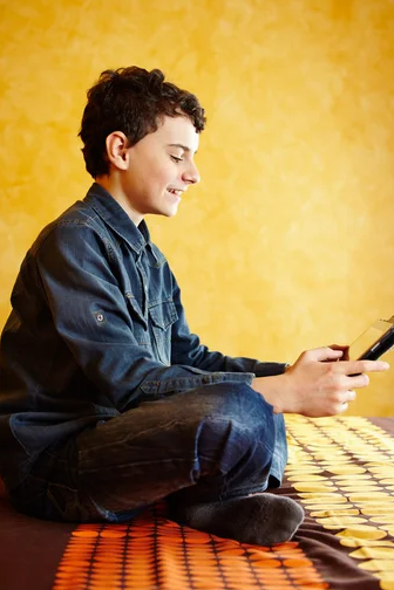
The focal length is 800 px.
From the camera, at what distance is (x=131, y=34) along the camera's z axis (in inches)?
124

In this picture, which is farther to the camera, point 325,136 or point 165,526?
point 325,136

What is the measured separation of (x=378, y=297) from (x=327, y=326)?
0.25 m

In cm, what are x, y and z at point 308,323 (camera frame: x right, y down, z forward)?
(46, 12, 327)

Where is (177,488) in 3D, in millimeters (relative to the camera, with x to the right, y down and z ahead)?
(-26, 264, 1097)

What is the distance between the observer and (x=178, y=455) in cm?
106

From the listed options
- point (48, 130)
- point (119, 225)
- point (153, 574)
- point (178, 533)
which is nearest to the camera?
point (153, 574)

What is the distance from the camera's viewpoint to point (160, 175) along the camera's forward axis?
4.94 feet

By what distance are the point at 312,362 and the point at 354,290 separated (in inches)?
83.7

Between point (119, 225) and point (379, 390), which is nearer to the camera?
point (119, 225)

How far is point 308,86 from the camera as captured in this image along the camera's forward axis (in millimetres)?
3264

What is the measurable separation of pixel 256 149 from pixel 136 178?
1.80 meters

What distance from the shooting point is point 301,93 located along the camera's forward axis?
10.7 ft

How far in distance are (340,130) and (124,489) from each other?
247 cm

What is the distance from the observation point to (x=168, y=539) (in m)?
1.14

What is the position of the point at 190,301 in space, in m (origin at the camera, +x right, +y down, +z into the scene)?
(-0.03, 0.03, 3.21)

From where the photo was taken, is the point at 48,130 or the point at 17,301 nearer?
the point at 17,301

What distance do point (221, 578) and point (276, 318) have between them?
7.62 feet

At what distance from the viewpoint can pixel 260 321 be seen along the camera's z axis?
3.25 meters

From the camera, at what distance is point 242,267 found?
3235 millimetres

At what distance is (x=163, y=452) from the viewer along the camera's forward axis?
1064 mm

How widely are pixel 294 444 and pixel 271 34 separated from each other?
195 cm

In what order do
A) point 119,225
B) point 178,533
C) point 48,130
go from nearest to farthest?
point 178,533 → point 119,225 → point 48,130
